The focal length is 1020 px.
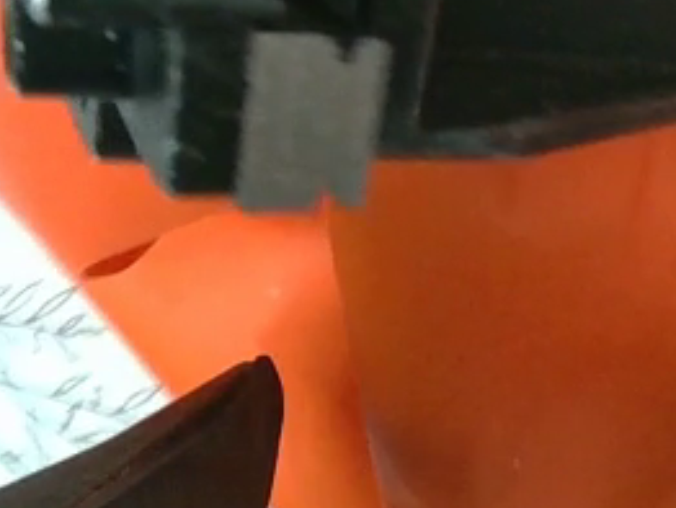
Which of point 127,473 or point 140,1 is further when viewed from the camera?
point 127,473

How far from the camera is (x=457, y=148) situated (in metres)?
0.078

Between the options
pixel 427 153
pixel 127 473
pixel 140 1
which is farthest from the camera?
pixel 127 473

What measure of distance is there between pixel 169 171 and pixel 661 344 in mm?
108

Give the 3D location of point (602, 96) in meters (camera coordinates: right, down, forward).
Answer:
(0.024, -0.015, 0.091)

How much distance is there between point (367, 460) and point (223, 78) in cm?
12.8

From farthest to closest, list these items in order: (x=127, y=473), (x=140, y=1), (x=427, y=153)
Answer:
(x=127, y=473)
(x=427, y=153)
(x=140, y=1)

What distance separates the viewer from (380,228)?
145 mm

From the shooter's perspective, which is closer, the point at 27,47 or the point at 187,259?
the point at 27,47

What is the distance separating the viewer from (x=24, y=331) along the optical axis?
19.2cm

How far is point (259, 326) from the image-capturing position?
176mm

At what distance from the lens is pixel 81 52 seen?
54mm

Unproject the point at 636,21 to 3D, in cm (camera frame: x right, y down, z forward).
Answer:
(2.8, -2.2, 9.4)

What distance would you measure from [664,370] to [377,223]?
4.7 cm

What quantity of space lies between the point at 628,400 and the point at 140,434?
2.76 inches

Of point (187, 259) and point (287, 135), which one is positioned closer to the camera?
point (287, 135)

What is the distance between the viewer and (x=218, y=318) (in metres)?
0.179

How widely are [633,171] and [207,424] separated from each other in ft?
0.213

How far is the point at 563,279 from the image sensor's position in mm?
143

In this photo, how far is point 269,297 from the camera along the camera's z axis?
175 millimetres

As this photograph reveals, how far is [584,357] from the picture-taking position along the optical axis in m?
0.146

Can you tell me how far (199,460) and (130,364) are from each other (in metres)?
0.070

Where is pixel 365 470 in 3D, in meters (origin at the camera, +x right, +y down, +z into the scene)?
(0.005, 0.036, 0.171)
